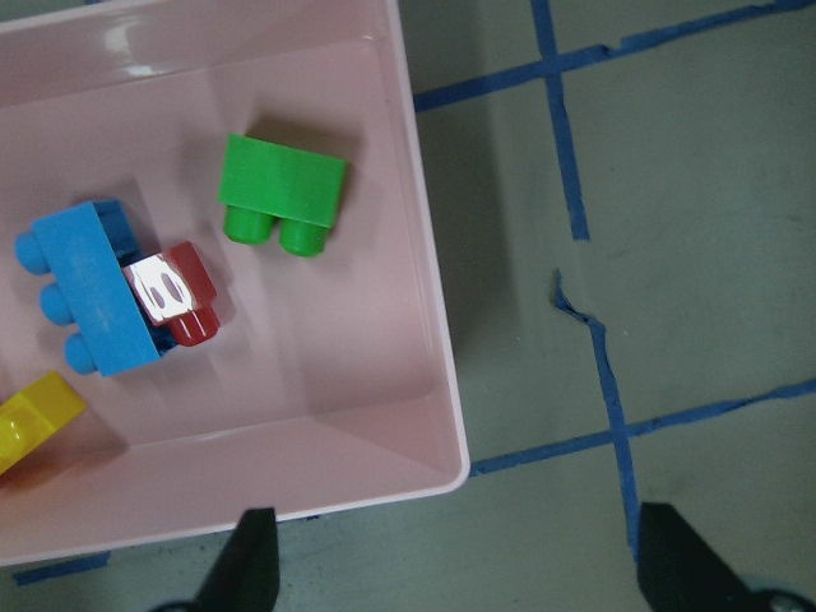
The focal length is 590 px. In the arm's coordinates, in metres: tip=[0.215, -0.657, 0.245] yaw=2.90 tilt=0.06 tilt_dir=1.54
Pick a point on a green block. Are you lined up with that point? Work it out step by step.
Green block: pixel (270, 179)
Going straight down, the gripper lands at: (424, 332)
Error right in the picture ≈ -0.088 m
Error up in the picture ≈ 0.101 m
Picture right, in the arm's axes = (cos(yaw), sin(yaw)) = (cos(2.90), sin(2.90)) = (-0.971, 0.239)
Picture up, in the arm's axes = (-sin(yaw), cos(yaw)) = (-0.239, -0.971)
Move = error right × picture right + error up × picture up = -0.088 × (-0.971, 0.239) + 0.101 × (-0.239, -0.971) = (0.061, -0.119) m
New position = tip + move = (0.215, -0.657) + (0.061, -0.119) = (0.276, -0.776) m
Distance to move = √(0.061² + (-0.119)²) = 0.134 m
Lined up (within 0.02 m)? 0.134 ≥ 0.02, so no
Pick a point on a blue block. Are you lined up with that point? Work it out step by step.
Blue block: pixel (66, 242)
Going straight down, the gripper lands at: (424, 332)
Error right in the picture ≈ -0.208 m
Error up in the picture ≈ 0.068 m
Picture right, in the arm's axes = (cos(yaw), sin(yaw)) = (cos(2.90), sin(2.90)) = (-0.971, 0.239)
Picture up, in the arm's axes = (-sin(yaw), cos(yaw)) = (-0.239, -0.971)
Move = error right × picture right + error up × picture up = -0.208 × (-0.971, 0.239) + 0.068 × (-0.239, -0.971) = (0.186, -0.116) m
New position = tip + move = (0.215, -0.657) + (0.186, -0.116) = (0.401, -0.773) m
Distance to move = √(0.186² + (-0.116)²) = 0.219 m
Lined up (within 0.02 m)? 0.219 ≥ 0.02, so no
